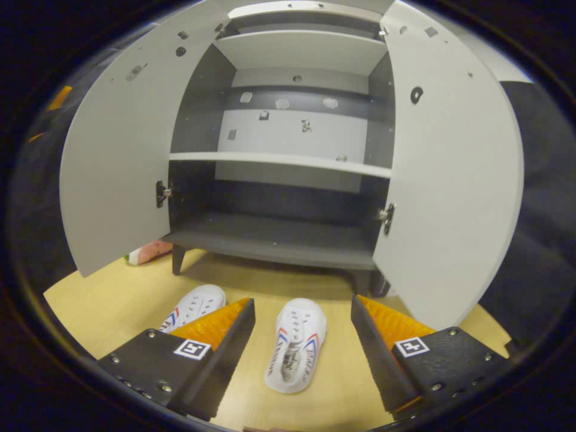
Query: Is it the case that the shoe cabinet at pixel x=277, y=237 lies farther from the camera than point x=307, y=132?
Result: No
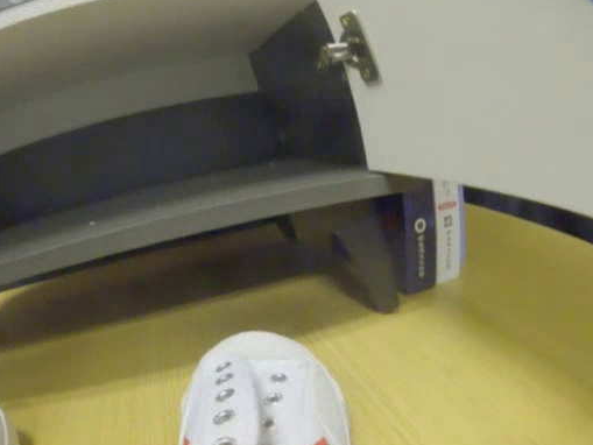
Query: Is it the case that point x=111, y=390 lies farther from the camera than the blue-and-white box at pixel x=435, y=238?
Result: No
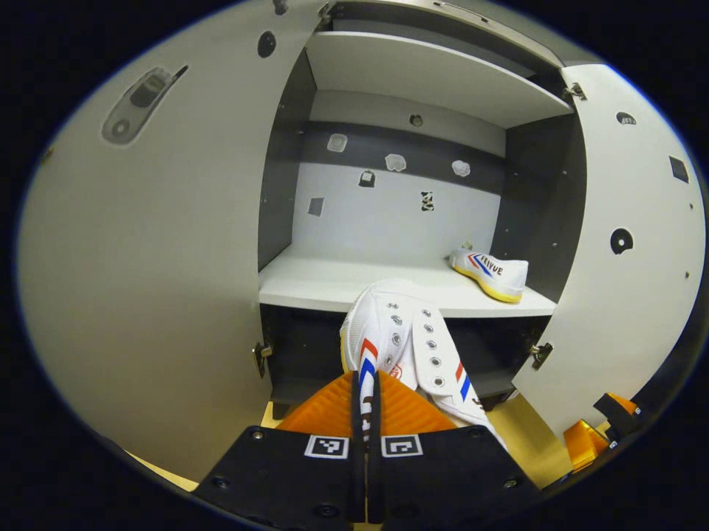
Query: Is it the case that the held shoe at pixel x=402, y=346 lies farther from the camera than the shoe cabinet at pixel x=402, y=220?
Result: No
